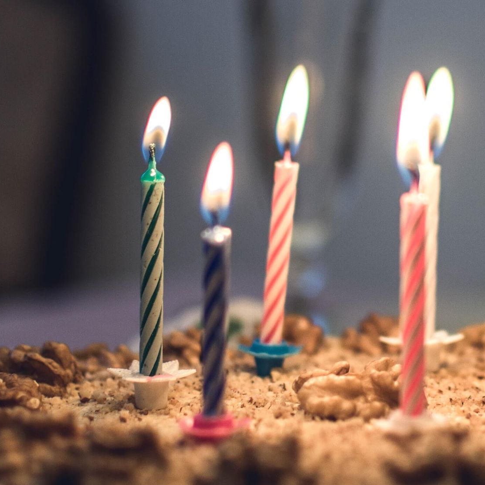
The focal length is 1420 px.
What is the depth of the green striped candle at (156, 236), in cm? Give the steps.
Opposite edges: (158, 99), (147, 375)
Actual size ≈ 7.2 cm
Size in the image = √((158 − 147)² + (375 − 99)²) = 276 px
Depth = focal length × actual size ÷ size in the image = 1420 × 7.2 ÷ 276 = 37.0 cm
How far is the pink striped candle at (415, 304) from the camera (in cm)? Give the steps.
Opposite edges: (413, 194), (413, 417)
Actual size ≈ 5.4 cm
Size in the image = 417 − 194 = 223 px
Depth = focal length × actual size ÷ size in the image = 1420 × 5.4 ÷ 223 = 34.4 cm
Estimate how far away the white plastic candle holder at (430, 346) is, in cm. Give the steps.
Opposite edges: (381, 342), (463, 334)
Actual size ≈ 2.5 cm
Size in the image = √((463 − 381)² + (342 − 334)²) = 82 px
Depth = focal length × actual size ÷ size in the image = 1420 × 2.5 ÷ 82 = 43.3 cm
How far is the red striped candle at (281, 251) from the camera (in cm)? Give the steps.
Opposite edges: (287, 160), (270, 344)
Actual size ≈ 5.2 cm
Size in the image = √((287 − 270)² + (344 − 160)²) = 185 px
Depth = focal length × actual size ÷ size in the image = 1420 × 5.2 ÷ 185 = 39.9 cm
